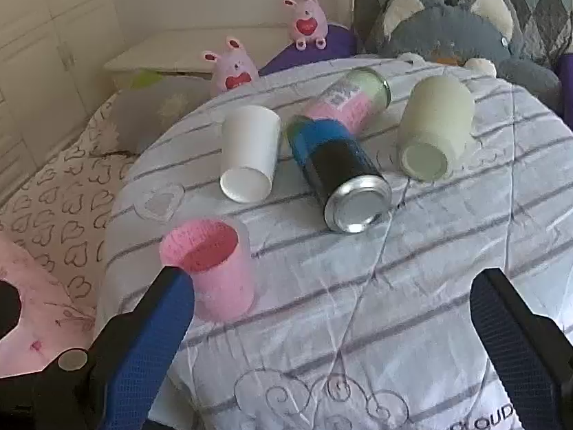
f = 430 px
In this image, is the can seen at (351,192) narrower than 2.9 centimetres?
No

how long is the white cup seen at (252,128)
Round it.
11 centimetres

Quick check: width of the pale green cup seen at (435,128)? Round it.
7 centimetres

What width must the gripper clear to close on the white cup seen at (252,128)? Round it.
6 centimetres

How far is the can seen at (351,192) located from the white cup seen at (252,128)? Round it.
14 centimetres

